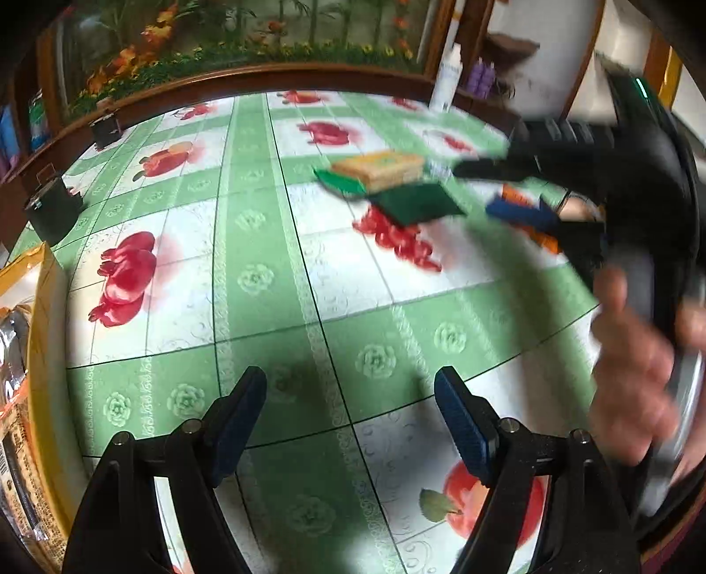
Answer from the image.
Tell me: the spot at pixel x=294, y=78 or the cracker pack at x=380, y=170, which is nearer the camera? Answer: The cracker pack at x=380, y=170, I think.
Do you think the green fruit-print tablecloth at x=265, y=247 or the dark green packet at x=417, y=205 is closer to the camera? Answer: Should be the green fruit-print tablecloth.
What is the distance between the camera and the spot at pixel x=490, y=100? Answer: 1005 mm, roughly.
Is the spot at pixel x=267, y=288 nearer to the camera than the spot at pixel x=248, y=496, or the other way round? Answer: Should be the spot at pixel x=248, y=496.
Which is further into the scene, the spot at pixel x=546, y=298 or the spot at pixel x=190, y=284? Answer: The farther one is the spot at pixel x=546, y=298.
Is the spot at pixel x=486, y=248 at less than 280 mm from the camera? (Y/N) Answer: Y
